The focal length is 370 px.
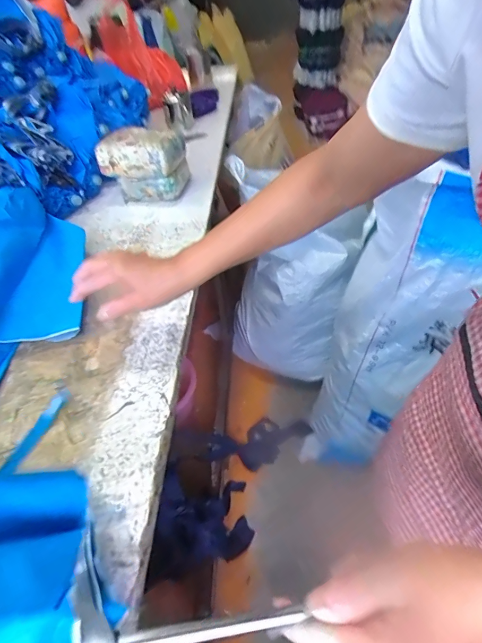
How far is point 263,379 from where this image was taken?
1.312 meters

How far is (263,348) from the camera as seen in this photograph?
1.181 m

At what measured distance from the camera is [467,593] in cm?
19.4

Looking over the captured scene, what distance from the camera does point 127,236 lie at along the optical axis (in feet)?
2.331

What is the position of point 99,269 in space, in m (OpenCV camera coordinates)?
(-0.165, -0.060, 0.434)

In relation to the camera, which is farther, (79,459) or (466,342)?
(79,459)

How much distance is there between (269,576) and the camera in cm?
90.3

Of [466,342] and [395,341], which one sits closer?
[466,342]

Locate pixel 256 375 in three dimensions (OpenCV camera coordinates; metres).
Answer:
(0.053, 0.191, 1.314)

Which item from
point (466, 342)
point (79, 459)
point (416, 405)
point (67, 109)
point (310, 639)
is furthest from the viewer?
point (67, 109)

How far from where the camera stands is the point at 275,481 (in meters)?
1.125

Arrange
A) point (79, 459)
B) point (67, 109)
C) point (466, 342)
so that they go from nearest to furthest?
point (466, 342), point (79, 459), point (67, 109)

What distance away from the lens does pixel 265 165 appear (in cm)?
141.8

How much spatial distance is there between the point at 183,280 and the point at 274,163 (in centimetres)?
116.7

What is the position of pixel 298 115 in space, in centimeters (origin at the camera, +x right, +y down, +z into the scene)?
(40.0, -143.2, 259.9)

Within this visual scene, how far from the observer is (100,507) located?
14.78 inches

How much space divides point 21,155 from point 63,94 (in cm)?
18.4

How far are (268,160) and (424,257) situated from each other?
0.891 m

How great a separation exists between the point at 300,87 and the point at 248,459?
2366mm

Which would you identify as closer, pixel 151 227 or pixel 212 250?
pixel 212 250

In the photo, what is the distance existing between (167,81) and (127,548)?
50.93 inches

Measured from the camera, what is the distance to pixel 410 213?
705mm

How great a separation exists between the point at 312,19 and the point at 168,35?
0.872 meters
